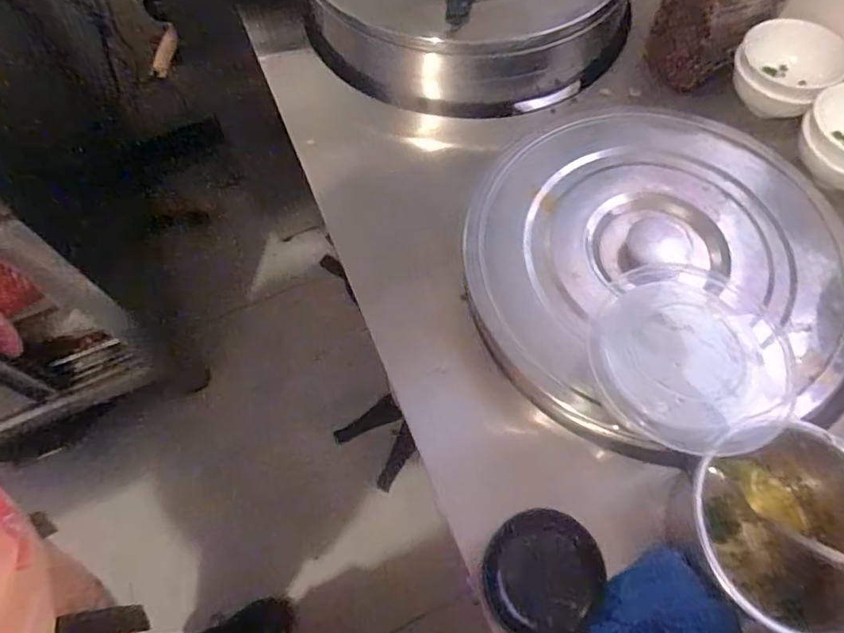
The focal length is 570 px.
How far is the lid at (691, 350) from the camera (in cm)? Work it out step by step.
Endpoints: (588, 361), (794, 362)
Actual size: about 15.4 cm
Size in the image = sqrt((794 - 588)^2 + (362 - 361)^2) = 206 px
Depth = focal length * actual size / size in the image = 570 * 15.4 / 206 = 42.6 cm
